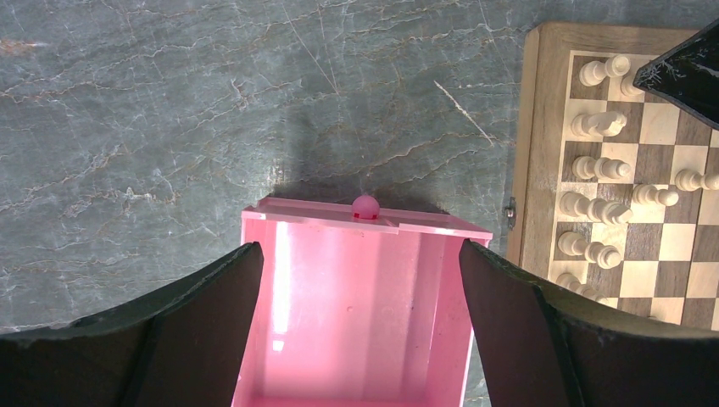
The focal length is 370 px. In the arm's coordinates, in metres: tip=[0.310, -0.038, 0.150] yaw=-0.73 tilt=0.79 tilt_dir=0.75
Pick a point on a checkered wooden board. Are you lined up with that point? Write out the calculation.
Checkered wooden board: at (662, 284)
Going straight down, the gripper lands at: (352, 226)
Offset right in the image ≈ 0.254 m
Offset up in the image ≈ -0.059 m
Image right, in the arm's axes = (cos(yaw), sin(yaw)) = (cos(-0.73), sin(-0.73)) = (0.745, -0.667)
Image up, in the arm's axes = (-sin(yaw), cos(yaw)) = (0.667, 0.745)
Move = offset right × image right + offset up × image up = 0.254 × (0.745, -0.667) + (-0.059) × (0.667, 0.745) = (0.150, -0.213) m
Target = tip + move = (0.310, -0.038) + (0.150, -0.213) = (0.460, -0.251) m
Length of the move = √(0.150² + (-0.213)²) = 0.261 m
Lined up (within 0.02 m)? 0.261 ≥ 0.02, so no
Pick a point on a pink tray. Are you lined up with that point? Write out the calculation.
Pink tray: at (360, 339)
Going straight down, the gripper lands at: (352, 226)
Offset right in the image ≈ 0.011 m
Offset up in the image ≈ -0.104 m
Image right, in the arm's axes = (cos(yaw), sin(yaw)) = (cos(-0.73), sin(-0.73)) = (0.745, -0.667)
Image up, in the arm's axes = (-sin(yaw), cos(yaw)) = (0.667, 0.745)
Move = offset right × image right + offset up × image up = 0.011 × (0.745, -0.667) + (-0.104) × (0.667, 0.745) = (-0.061, -0.085) m
Target = tip + move = (0.310, -0.038) + (-0.061, -0.085) = (0.249, -0.123) m
Length of the move = √((-0.061)² + (-0.085)²) = 0.105 m
Lined up (within 0.02 m)? 0.105 ≥ 0.02, so no
